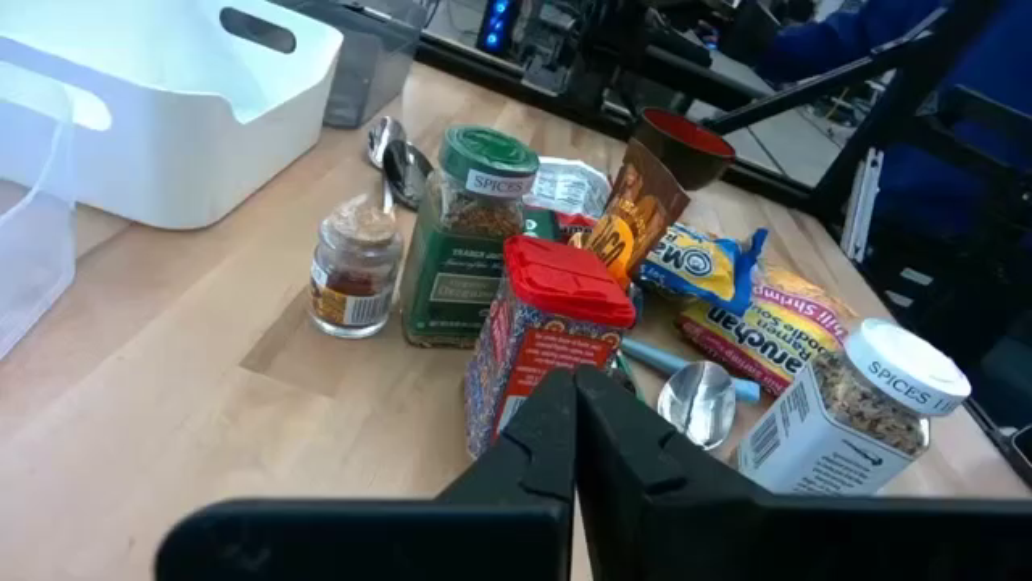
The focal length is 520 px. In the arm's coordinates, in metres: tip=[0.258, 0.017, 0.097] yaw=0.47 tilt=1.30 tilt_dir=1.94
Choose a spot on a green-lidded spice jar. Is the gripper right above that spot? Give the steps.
Green-lidded spice jar: at (470, 234)
Where the gripper would land: below the picture
Gap right in the picture: about -0.020 m
Gap up in the picture: about 0.124 m
Picture right, in the arm's axes = (cos(yaw), sin(yaw)) = (cos(0.47), sin(0.47)) = (0.892, 0.453)
Picture up, in the arm's axes = (-sin(yaw), cos(yaw)) = (-0.453, 0.892)
Move = gap right * picture right + gap up * picture up = -0.020 * (0.892, 0.453) + 0.124 * (-0.453, 0.892) = (-0.074, 0.102) m
Goal = tip + move = (0.258, 0.017) + (-0.074, 0.102) = (0.184, 0.119) m
Length of the move = sqrt((-0.074)^2 + 0.102^2) = 0.126 m
Lined up (within 0.02 m)? 0.126 >= 0.02, so no
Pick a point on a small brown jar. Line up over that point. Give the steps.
Small brown jar: at (357, 265)
Where the gripper would land: below the picture
Gap right in the picture: about -0.064 m
Gap up in the picture: about 0.119 m
Picture right, in the arm's axes = (cos(yaw), sin(yaw)) = (cos(0.47), sin(0.47)) = (0.892, 0.453)
Picture up, in the arm's axes = (-sin(yaw), cos(yaw)) = (-0.453, 0.892)
Move = gap right * picture right + gap up * picture up = -0.064 * (0.892, 0.453) + 0.119 * (-0.453, 0.892) = (-0.111, 0.077) m
Goal = tip + move = (0.258, 0.017) + (-0.111, 0.077) = (0.147, 0.094) m
Length of the move = sqrt((-0.111)^2 + 0.077^2) = 0.135 m
Lined up before moving (within 0.02 m)? 0.135 >= 0.02, so no
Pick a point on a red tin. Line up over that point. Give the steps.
Red tin: at (549, 323)
Where the gripper would land: below the picture
Gap right in the picture: about 0.011 m
Gap up in the picture: about 0.064 m
Picture right, in the arm's axes = (cos(yaw), sin(yaw)) = (cos(0.47), sin(0.47)) = (0.892, 0.453)
Picture up, in the arm's axes = (-sin(yaw), cos(yaw)) = (-0.453, 0.892)
Move = gap right * picture right + gap up * picture up = 0.011 * (0.892, 0.453) + 0.064 * (-0.453, 0.892) = (-0.019, 0.062) m
Goal = tip + move = (0.258, 0.017) + (-0.019, 0.062) = (0.239, 0.079) m
Length of the move = sqrt((-0.019)^2 + 0.062^2) = 0.065 m
Lined up before moving (within 0.02 m)? 0.065 >= 0.02, so no
